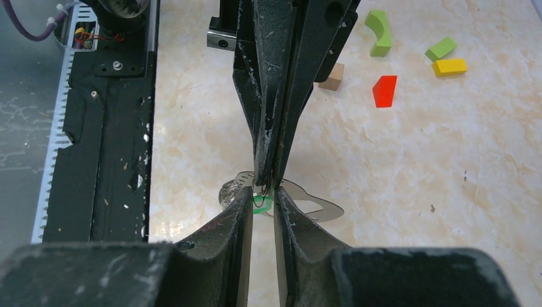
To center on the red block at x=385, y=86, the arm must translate right.
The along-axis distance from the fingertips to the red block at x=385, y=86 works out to 0.26 m.
